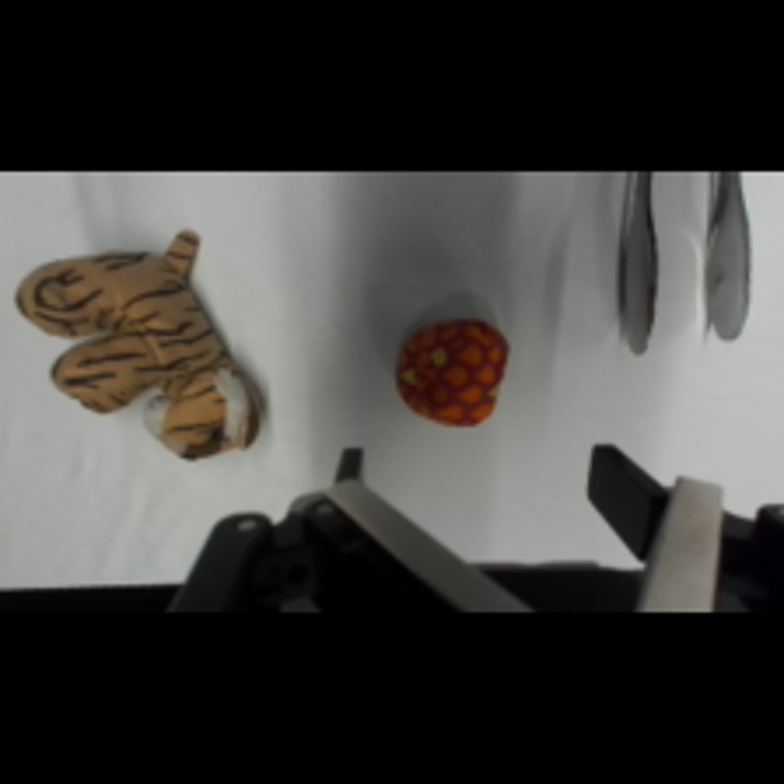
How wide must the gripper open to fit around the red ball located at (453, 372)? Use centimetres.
About 6.3 cm
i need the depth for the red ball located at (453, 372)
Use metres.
About 0.241 m
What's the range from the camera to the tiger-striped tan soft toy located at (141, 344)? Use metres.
About 0.219 m
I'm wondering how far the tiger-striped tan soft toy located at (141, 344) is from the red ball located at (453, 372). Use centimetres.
About 16.6 cm
